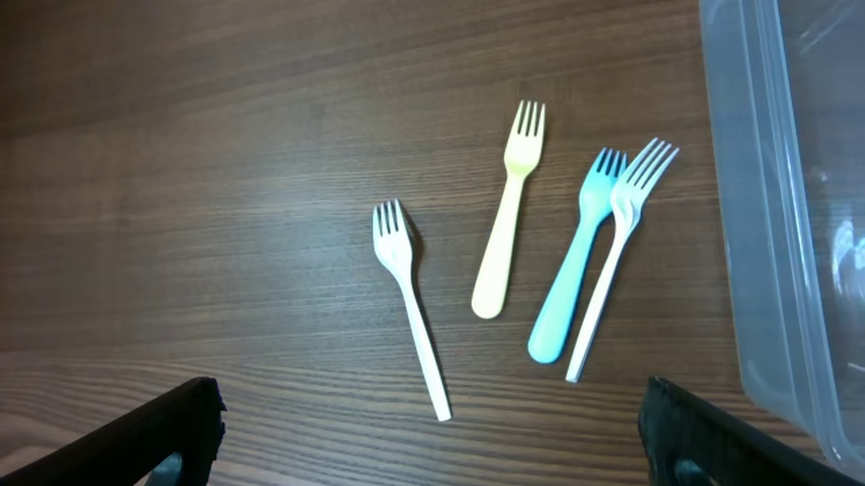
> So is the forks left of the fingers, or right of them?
Right
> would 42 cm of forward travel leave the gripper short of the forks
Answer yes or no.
No
